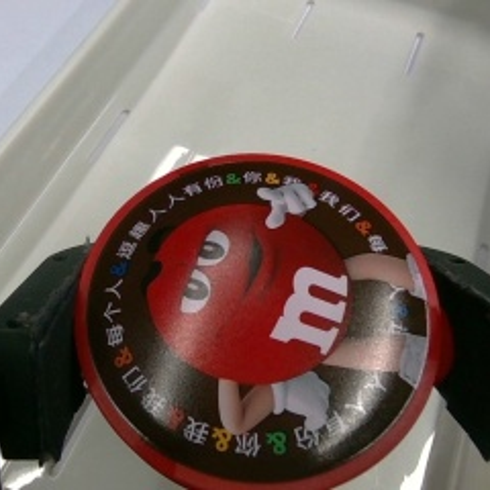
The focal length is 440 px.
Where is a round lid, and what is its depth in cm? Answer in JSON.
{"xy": [258, 313], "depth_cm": 7.2}
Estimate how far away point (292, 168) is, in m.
0.08
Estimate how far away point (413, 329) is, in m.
0.07
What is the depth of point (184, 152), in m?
0.21
